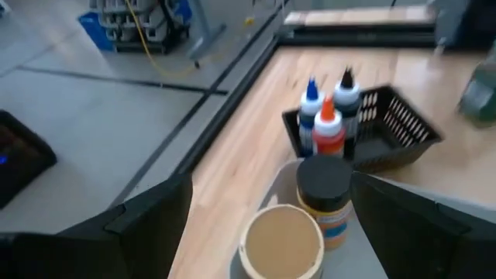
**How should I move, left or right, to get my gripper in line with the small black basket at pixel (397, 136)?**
Right

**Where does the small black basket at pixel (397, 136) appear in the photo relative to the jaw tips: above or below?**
Above

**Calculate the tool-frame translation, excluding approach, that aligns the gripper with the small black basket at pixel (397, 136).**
Right 18.5cm, down 5.1cm

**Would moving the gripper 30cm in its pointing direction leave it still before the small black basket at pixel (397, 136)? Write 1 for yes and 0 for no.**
0

